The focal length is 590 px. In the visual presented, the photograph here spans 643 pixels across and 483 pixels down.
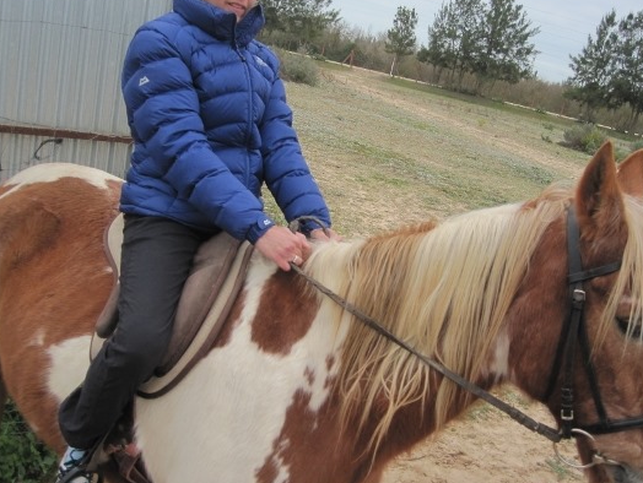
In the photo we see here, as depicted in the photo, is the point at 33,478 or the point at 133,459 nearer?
the point at 133,459

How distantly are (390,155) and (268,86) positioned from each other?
1306 centimetres

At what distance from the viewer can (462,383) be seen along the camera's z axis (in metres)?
1.80

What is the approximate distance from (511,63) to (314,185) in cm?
6129

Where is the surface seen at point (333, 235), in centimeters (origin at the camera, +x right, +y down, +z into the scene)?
(5, -2, 238)

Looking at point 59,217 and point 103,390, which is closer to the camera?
point 103,390

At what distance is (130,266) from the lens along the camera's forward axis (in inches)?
82.4

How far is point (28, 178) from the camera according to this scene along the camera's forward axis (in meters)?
2.98

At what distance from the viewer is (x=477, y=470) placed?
4.11m

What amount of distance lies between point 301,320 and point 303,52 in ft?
168

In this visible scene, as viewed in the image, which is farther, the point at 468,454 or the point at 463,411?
the point at 468,454

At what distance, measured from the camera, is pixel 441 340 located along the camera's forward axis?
73.2 inches

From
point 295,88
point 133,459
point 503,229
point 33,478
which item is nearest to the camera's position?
point 503,229

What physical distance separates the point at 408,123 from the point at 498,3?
44.5m

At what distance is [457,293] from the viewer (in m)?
1.80

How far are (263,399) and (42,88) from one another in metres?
2.53

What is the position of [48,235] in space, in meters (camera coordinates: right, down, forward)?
(-1.23, -0.02, 2.73)

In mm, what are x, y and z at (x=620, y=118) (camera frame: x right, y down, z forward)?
(25945, -10705, 50683)

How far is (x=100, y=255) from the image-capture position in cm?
256

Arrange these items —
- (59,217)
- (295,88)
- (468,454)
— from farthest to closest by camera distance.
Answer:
1. (295,88)
2. (468,454)
3. (59,217)

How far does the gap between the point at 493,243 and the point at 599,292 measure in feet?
1.08

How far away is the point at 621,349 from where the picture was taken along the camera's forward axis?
1595 millimetres

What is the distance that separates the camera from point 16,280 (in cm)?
271
